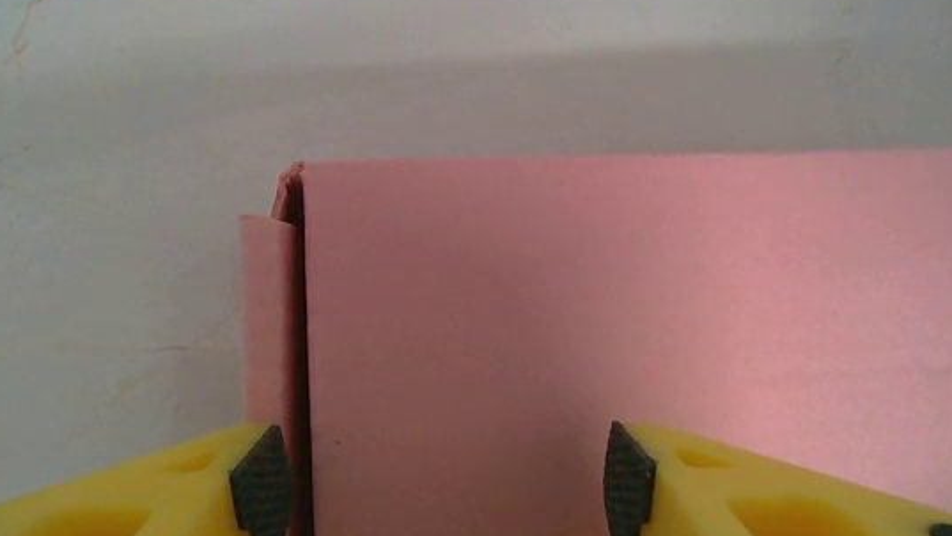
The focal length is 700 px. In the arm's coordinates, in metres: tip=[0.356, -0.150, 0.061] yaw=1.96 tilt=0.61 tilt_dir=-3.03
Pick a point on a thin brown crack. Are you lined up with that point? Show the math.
Thin brown crack: at (20, 41)
Going straight down, the gripper lands at: (432, 443)
Gap right in the image ≈ -0.074 m
Gap up in the image ≈ 0.070 m
Image right, in the arm's axes = (cos(yaw), sin(yaw)) = (cos(1.96), sin(1.96)) = (-0.379, 0.925)
Image up, in the arm's axes = (-sin(yaw), cos(yaw)) = (-0.925, -0.379)
Move = gap right × image right + gap up × image up = -0.074 × (-0.379, 0.925) + 0.070 × (-0.925, -0.379) = (-0.037, -0.095) m
Target = tip + move = (0.356, -0.150) + (-0.037, -0.095) = (0.319, -0.245) m
Distance to move = √((-0.037)² + (-0.095)²) = 0.102 m
Lined up (within 0.02 m)? 0.102 ≥ 0.02, so no
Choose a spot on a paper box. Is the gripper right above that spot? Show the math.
Paper box: at (458, 316)
Going straight down, the gripper lands at: (432, 443)
Gap right in the image ≈ 0.004 m
Gap up in the image ≈ 0.019 m
Image right, in the arm's axes = (cos(yaw), sin(yaw)) = (cos(1.96), sin(1.96)) = (-0.379, 0.925)
Image up, in the arm's axes = (-sin(yaw), cos(yaw)) = (-0.925, -0.379)
Move = gap right × image right + gap up × image up = 0.004 × (-0.379, 0.925) + 0.019 × (-0.925, -0.379) = (-0.019, -0.004) m
Target = tip + move = (0.356, -0.150) + (-0.019, -0.004) = (0.337, -0.154) m
Distance to move = √((-0.019)² + (-0.004)²) = 0.019 m
Lined up (within 0.02 m)? 0.019 < 0.02, so yes
